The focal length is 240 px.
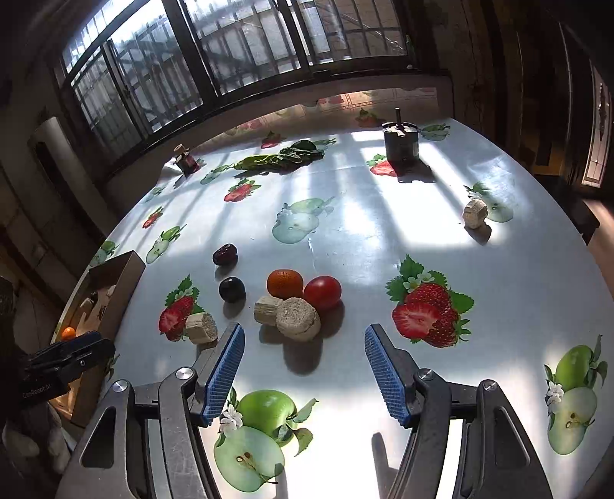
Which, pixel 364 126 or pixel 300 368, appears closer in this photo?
pixel 300 368

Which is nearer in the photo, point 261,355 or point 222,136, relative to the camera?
point 261,355

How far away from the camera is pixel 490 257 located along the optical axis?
0.18 metres

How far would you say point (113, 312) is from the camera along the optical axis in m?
0.25

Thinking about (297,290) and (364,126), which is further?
(364,126)

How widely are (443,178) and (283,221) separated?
240mm

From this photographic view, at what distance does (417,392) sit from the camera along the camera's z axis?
0.07 metres

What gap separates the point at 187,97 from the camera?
111.2cm

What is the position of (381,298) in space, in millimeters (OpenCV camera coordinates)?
(67, 29, 192)

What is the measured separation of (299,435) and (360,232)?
0.21 meters

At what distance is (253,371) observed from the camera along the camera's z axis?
17.9cm

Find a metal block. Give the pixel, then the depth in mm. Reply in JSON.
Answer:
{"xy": [400, 144], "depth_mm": 305}

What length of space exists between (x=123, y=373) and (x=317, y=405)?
24.1 cm

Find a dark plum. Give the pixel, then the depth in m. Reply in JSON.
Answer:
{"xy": [231, 289], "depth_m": 0.224}

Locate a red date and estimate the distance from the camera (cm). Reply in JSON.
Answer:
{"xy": [225, 253], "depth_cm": 26.7}

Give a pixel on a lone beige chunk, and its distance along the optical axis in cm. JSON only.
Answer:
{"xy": [475, 213], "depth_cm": 19.4}

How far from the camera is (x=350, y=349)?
0.17 m

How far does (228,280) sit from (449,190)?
296 millimetres

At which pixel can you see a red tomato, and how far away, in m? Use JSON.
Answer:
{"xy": [322, 292], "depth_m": 0.186}

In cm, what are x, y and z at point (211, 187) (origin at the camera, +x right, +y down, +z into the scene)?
(-20.4, -17.3, 47.7)

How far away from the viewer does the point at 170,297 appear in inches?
10.61

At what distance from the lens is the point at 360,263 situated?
0.22 meters
